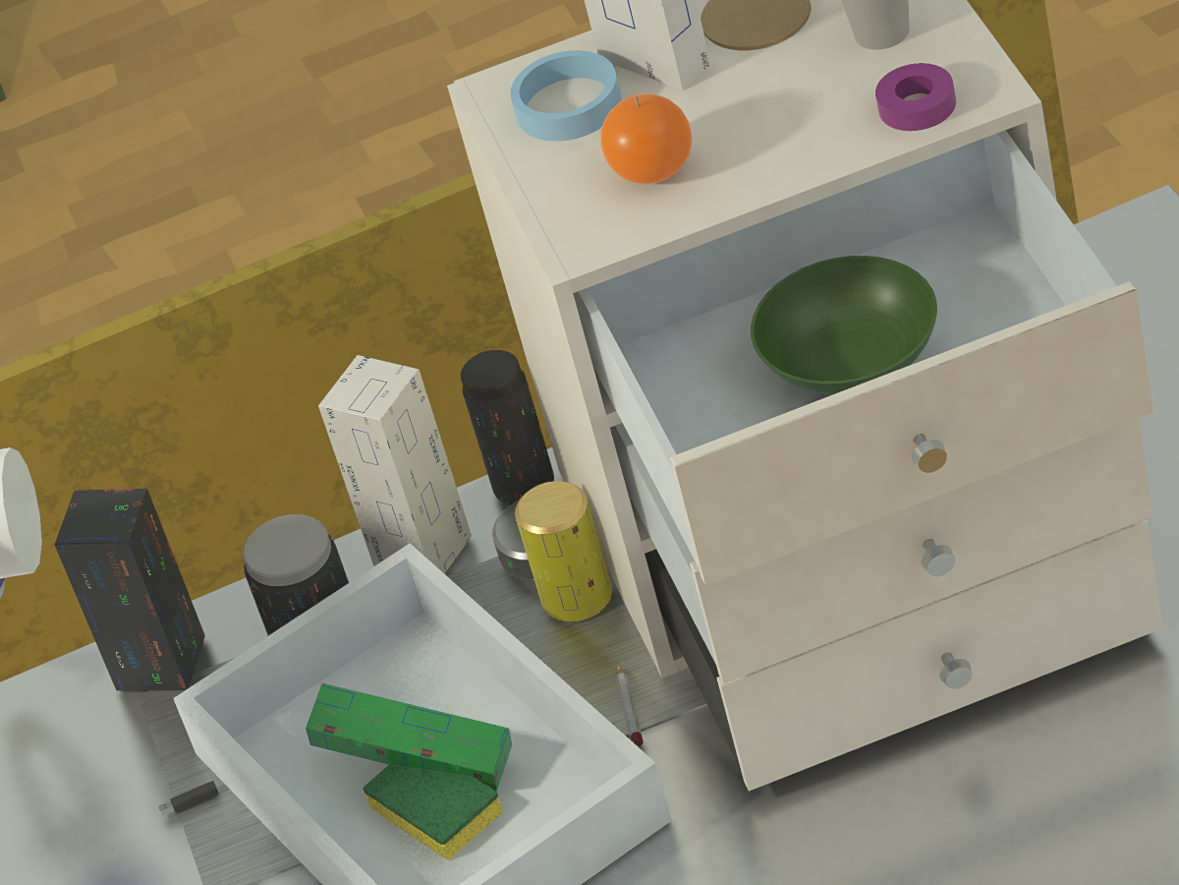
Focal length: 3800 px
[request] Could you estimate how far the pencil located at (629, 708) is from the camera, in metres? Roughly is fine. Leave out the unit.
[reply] 3.3
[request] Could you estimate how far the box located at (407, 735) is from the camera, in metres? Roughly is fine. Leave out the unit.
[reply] 3.3
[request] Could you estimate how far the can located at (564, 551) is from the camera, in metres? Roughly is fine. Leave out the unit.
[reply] 3.4
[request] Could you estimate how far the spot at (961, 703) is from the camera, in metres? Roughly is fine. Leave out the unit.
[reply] 3.3
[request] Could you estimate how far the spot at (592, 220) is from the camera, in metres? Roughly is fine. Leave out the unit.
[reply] 3.1
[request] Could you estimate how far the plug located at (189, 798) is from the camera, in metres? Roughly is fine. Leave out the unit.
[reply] 3.4
